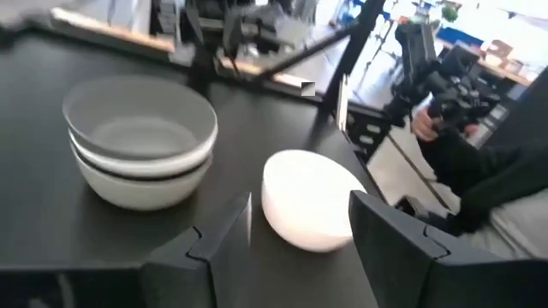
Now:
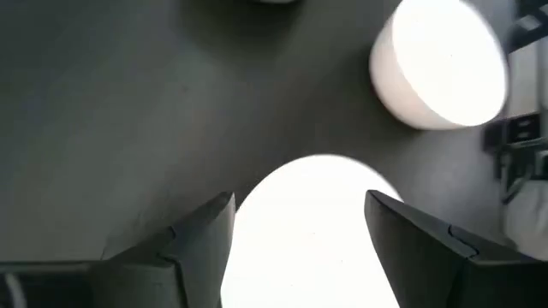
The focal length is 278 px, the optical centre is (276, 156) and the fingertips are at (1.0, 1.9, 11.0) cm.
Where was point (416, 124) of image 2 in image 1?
[320, 248]
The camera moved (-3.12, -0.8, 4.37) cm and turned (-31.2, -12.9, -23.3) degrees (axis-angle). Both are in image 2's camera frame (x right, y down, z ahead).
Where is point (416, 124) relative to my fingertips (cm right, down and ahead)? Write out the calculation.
In image 1: (320, 248)
Lens distortion: small
Without the rotation = (320, 248) rotated by (31.2, 12.9, 23.3) degrees = (374, 120)
Parallax in x = 374 - 416 = -42 px
Pixels from centre = 374 - 276 = 98 px
Depth = (focal length * move right - pixels from centre * move ahead) / parallax = (278 * (-3.12) - 98 * 4.37) / (-42) = (-867.36 - 428.26) / (-42) = -1295.62 / (-42) = 30.8 cm
Right of the camera ~ 15.7 cm
Down from the camera ~ -3.6 cm
From the fingertips = (right, down, depth) - fingertips = (15.7, -3.6, 30.8) - (1.0, 1.9, 11.0) = (14.7, -5.5, 19.8) cm
Would closing now pinch that exact spot? no
